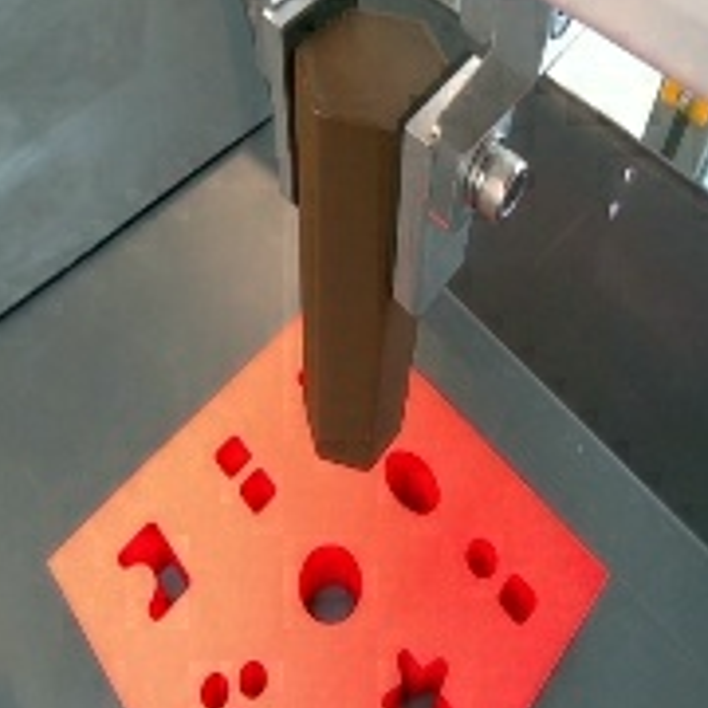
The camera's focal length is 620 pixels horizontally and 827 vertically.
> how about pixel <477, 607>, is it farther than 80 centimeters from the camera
no
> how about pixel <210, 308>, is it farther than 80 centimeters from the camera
no
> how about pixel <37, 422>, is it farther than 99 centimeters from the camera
no
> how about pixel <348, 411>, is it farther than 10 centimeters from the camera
yes
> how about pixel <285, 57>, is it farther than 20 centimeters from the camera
no
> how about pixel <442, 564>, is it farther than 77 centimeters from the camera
no
